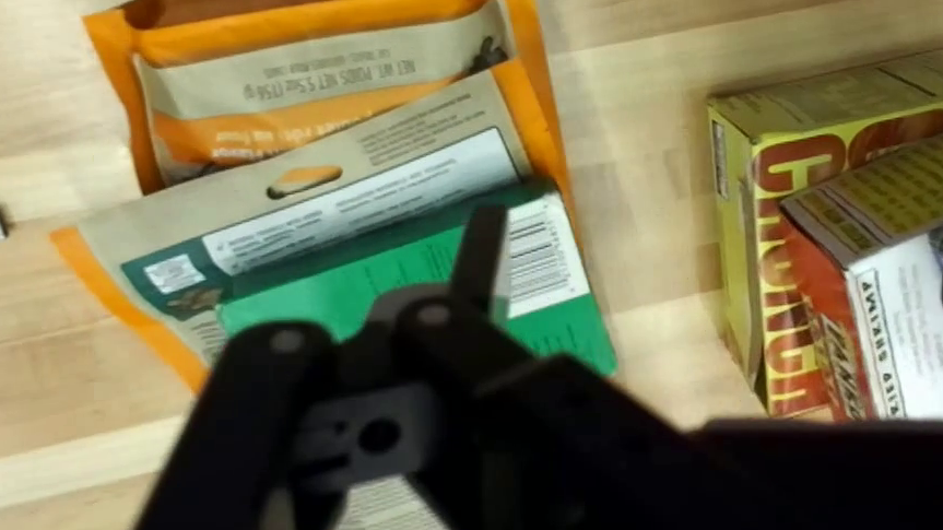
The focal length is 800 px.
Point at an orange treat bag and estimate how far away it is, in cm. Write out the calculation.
Location: (250, 66)
Edges: (119, 97), (540, 36)
Apparent size = √((540 - 119)² + (97 - 36)²) = 425 px
Physical size ≈ 14.9 cm
Depth = focal length · physical size / apparent size = 800 · 14.9 / 425 = 28.0 cm
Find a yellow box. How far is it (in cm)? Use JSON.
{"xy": [809, 128], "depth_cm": 31.7}
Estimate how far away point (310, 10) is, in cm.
26.5
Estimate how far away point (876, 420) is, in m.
0.099
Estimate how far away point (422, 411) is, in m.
0.111
